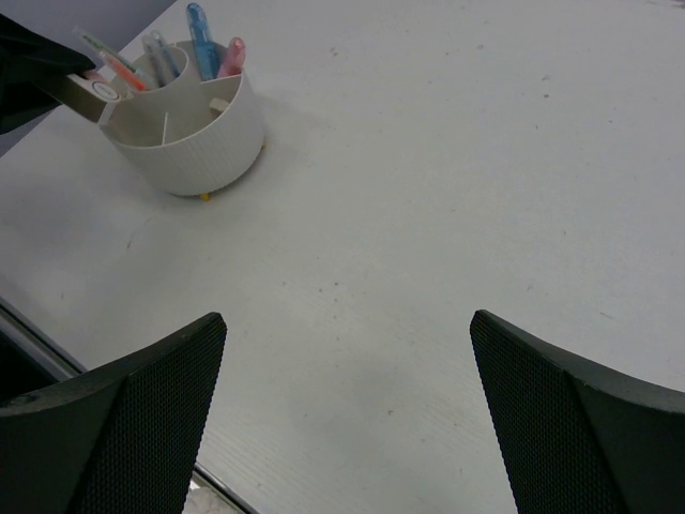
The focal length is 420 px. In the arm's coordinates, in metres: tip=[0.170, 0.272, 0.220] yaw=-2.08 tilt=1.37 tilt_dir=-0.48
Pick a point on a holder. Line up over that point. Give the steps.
Holder: pixel (193, 134)
Going straight down, the gripper lands at: (391, 410)
Gap right in the image ≈ -0.175 m
Gap up in the image ≈ 0.247 m
Image right, in the arm's axes = (cos(yaw), sin(yaw)) = (cos(-2.08), sin(-2.08)) = (-0.487, -0.873)
Image up, in the arm's axes = (-sin(yaw), cos(yaw)) = (0.873, -0.487)
Move = gap right × image right + gap up × image up = -0.175 × (-0.487, -0.873) + 0.247 × (0.873, -0.487) = (0.301, 0.032) m
New position = tip + move = (0.170, 0.272) + (0.301, 0.032) = (0.471, 0.304) m
Length of the move = √(0.301² + 0.032²) = 0.303 m
Lined up before moving (within 0.02 m)? 0.303 ≥ 0.02, so no
